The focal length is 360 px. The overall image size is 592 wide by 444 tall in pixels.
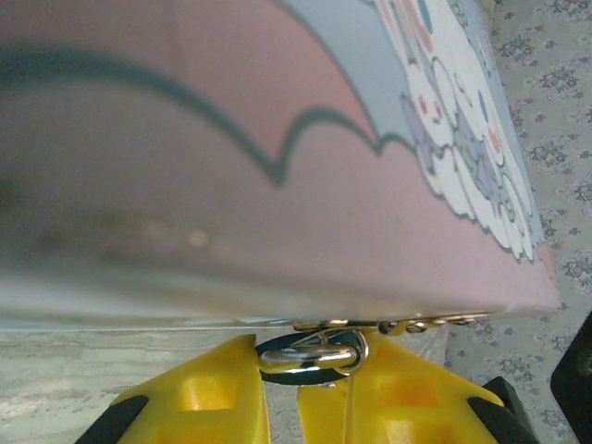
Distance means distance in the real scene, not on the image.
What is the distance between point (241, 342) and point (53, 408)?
3.24 inches

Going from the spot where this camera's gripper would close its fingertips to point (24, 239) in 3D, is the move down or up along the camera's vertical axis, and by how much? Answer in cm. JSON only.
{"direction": "up", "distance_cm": 3.3}

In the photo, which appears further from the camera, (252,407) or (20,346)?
(20,346)

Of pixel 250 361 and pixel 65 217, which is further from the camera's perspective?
pixel 250 361

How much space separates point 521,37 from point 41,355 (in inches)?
29.27

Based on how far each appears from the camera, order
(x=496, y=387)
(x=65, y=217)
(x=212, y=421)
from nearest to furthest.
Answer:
(x=65, y=217) → (x=212, y=421) → (x=496, y=387)

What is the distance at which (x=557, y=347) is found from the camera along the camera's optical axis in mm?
550

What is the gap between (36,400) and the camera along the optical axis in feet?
0.370

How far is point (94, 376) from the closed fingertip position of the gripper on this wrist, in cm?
8.4

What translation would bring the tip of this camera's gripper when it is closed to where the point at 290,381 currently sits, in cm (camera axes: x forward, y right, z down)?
(-2.2, -0.3, -0.4)

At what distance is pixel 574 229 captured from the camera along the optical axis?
54.5 centimetres

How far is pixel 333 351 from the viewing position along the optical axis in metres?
0.075

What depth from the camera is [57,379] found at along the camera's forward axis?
0.384 ft

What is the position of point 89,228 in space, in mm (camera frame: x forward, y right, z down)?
(36, -21, 1)

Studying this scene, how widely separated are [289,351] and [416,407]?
28mm

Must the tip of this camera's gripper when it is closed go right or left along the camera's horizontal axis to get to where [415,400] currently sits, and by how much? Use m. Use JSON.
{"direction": "right", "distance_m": 0.019}

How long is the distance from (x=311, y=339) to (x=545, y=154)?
637mm

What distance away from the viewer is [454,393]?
6.3cm

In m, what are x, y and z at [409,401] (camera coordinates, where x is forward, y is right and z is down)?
(0.063, 0.019, 0.031)

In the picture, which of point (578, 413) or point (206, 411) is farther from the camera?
point (578, 413)

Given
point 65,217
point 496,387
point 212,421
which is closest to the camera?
point 65,217

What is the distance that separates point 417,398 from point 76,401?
11.8 centimetres

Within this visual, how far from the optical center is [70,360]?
0.119 m

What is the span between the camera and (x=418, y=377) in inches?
2.67

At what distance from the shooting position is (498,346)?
59.5cm

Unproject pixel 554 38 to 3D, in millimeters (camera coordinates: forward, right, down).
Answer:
(568, 402, -291)

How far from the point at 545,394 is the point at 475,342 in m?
0.117
